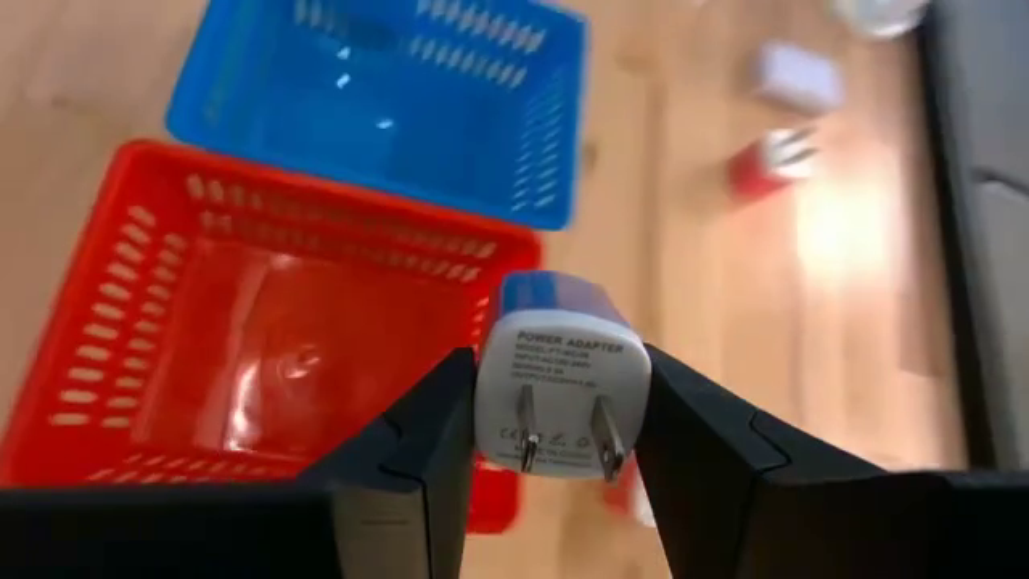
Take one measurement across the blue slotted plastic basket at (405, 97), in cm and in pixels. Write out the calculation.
Real size ≈ 15.1 cm
Edges: (197, 36), (578, 124)
Size in pixels = √((578 − 197)² + (124 − 36)²) = 391 px
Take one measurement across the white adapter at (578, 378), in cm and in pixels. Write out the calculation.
Real size ≈ 3.0 cm
Edges: (479, 362), (649, 390)
Size in pixels = √((649 − 479)² + (390 − 362)²) = 172 px
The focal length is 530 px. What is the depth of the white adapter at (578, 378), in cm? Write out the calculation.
Distance from the camera = focal length × real size ÷ size in pixels = 530 × 3.0 ÷ 172 = 9.2 cm
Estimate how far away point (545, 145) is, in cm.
25.1
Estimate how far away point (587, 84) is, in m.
0.314
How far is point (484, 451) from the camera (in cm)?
9.5
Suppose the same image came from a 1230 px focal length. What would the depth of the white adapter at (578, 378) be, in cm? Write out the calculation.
Distance from the camera = focal length × real size ÷ size in pixels = 1230 × 3.0 ÷ 172 = 21.5 cm
